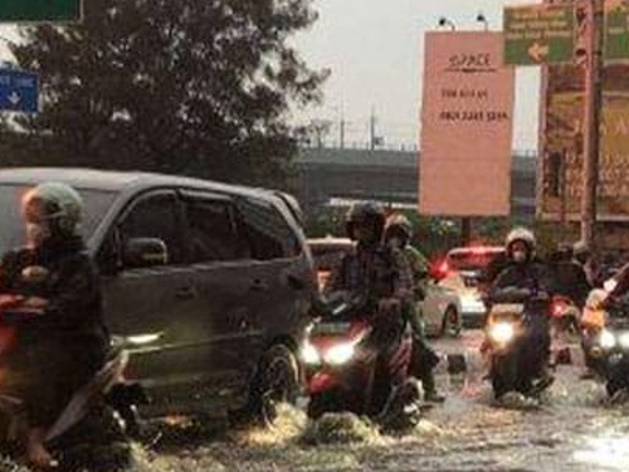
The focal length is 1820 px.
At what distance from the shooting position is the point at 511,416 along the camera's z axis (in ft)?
49.9

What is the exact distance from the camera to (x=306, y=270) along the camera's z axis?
1348 cm

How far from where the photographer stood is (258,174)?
5783 centimetres

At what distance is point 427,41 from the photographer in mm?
60225

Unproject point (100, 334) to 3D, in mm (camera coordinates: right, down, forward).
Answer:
(-1101, 506, 9323)

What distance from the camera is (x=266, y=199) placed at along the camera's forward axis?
13337 mm

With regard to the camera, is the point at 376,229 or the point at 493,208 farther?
the point at 493,208

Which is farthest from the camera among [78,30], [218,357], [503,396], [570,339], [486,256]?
[78,30]

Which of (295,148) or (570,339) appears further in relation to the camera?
(295,148)

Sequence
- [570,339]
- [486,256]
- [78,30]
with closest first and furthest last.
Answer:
1. [570,339]
2. [486,256]
3. [78,30]

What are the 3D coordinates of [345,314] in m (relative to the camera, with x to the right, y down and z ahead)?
(0.22, 0.57, 13.12)

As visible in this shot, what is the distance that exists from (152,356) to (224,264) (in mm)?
1279

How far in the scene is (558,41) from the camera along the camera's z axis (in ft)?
159

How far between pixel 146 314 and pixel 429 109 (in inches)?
1987

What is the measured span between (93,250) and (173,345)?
99 cm

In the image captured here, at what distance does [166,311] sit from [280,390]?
171cm

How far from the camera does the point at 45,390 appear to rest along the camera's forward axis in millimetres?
8955

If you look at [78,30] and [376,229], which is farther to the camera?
[78,30]

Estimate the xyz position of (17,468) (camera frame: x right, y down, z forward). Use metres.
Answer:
(-1.45, 1.13, 8.84)

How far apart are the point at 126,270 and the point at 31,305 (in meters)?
2.22

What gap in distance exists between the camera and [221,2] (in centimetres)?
5713

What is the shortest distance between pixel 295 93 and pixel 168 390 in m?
47.1

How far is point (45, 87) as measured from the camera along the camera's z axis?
2250 inches
